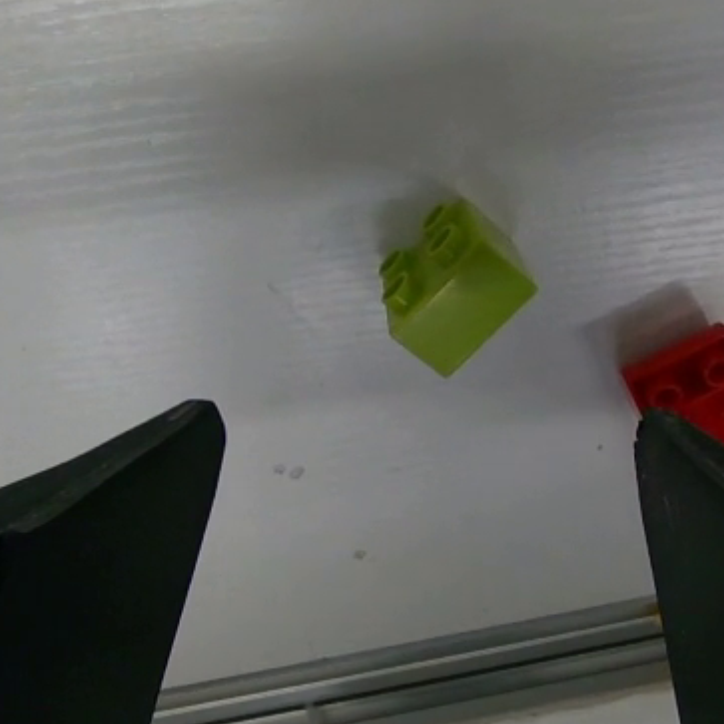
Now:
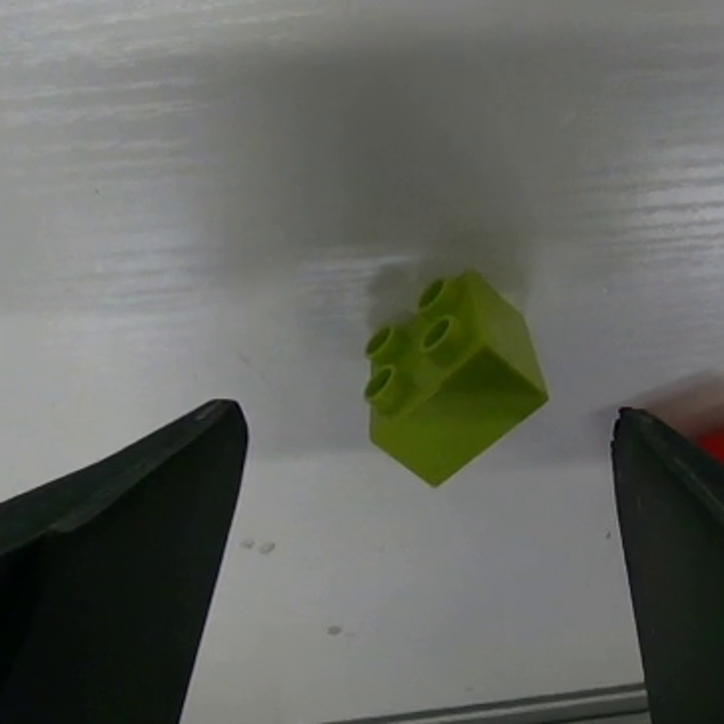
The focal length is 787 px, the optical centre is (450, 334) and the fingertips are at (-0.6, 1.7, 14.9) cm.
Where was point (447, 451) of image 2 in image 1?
[456, 340]
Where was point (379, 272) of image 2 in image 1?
[386, 207]
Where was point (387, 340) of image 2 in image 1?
[397, 259]
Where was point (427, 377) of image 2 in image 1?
[434, 281]
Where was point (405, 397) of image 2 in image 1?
[416, 299]
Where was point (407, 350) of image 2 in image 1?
[416, 264]
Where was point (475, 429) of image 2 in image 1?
[479, 318]
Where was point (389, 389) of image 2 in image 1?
[403, 292]
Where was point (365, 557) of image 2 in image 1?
[385, 478]
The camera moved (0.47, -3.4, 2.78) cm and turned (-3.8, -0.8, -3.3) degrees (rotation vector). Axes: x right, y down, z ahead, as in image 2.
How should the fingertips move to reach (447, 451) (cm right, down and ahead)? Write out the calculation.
Same point in image 1: (456, 340)
Lens distortion: small
Without the rotation = (456, 340) rotated by (3.8, 0.8, 3.3) degrees = (468, 288)
Parallax in y = 288 - 451 = -163 px
Pixels from centre = 288 - 334 = -46 px
Depth = (focal length * move down - pixels from centre * move ahead) / parallax = (787 * (-3.4) - (-46) * 2.78) / (-163) = (-2675.8 - (-127.88)) / (-163) = -2547.92 / (-163) = 15.6 cm
Right of the camera = (x - centre x) * depth / focal length = (447 - 450) * 15.6 / 787 = -0.1 cm
Down from the camera = (y - centre y) * depth / focal length = (451 - 334) * 15.6 / 787 = 2.3 cm
Offset = (right, down, depth) - fingertips = (-0.1, 2.3, 15.6) - (-0.6, 1.7, 14.9) = (0.5, 0.6, 0.7) cm
Would closing now pinch that exact spot? yes
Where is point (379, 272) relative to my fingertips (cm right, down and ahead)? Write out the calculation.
Same point in image 1: (386, 207)
Lens distortion: small
Without the rotation = (386, 207) rotated by (3.8, 0.8, 3.3) degrees = (405, 150)
Parallax in y = 150 - 272 = -122 px
Pixels from centre = 150 - 334 = -184 px
Depth = (focal length * move down - pixels from centre * move ahead) / parallax = (787 * (-3.4) - (-184) * 2.78) / (-122) = (-2675.8 - (-511.52)) / (-122) = -2164.28 / (-122) = 17.7 cm
Right of the camera = (x - centre x) * depth / focal length = (379 - 450) * 17.7 / 787 = -1.6 cm
Down from the camera = (y - centre y) * depth / focal length = (272 - 334) * 17.7 / 787 = -1.4 cm
Offset = (right, down, depth) - fingertips = (-1.6, -1.4, 17.7) - (-0.6, 1.7, 14.9) = (-1.0, -3.1, 2.8) cm
Would closing now pinch that exact spot? no
